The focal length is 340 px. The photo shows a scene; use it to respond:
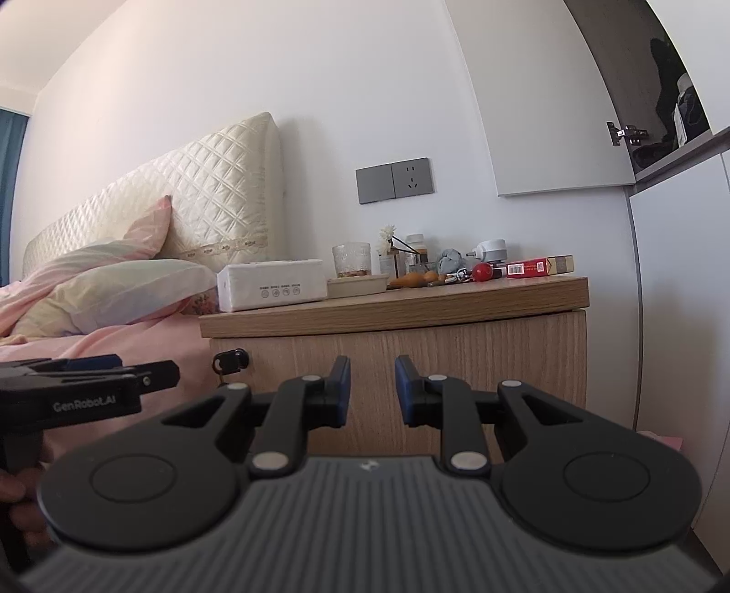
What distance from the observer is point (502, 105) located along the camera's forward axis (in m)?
0.646

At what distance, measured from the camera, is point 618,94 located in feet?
1.823

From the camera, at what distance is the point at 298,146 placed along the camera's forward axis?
799mm

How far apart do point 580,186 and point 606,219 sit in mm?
100

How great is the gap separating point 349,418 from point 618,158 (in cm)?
75.4

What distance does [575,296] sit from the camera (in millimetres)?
238

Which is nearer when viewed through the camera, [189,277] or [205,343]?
[205,343]

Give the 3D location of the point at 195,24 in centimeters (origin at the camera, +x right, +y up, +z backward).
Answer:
(-69.0, 101.1, -90.5)

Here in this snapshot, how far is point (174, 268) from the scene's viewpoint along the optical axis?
0.494 metres

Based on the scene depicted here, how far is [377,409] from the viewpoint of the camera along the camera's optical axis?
0.298 meters

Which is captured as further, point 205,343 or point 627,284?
point 627,284

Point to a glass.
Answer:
(351, 260)

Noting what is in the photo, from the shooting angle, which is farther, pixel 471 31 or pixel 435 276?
pixel 471 31

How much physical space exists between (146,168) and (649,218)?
1302mm

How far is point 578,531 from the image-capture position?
0.034 m

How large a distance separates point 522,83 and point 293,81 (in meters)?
0.596

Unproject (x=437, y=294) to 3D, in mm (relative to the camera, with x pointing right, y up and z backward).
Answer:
(57, -11, -289)

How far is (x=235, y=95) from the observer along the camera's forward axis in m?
0.849
